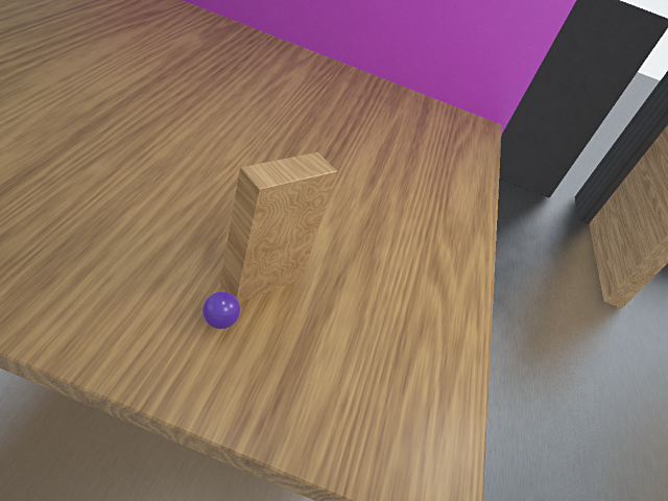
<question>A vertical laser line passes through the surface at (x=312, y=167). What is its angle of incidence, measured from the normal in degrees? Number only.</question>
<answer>0</answer>
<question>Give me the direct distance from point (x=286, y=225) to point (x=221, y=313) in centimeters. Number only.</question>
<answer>12.2</answer>
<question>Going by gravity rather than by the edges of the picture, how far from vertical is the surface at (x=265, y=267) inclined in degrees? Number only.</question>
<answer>0</answer>
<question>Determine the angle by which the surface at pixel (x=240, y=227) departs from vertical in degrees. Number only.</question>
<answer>0</answer>
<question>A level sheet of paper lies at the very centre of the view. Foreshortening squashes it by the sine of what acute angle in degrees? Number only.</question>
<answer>41</answer>
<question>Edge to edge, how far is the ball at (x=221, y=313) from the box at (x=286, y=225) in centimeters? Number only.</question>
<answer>1.2</answer>
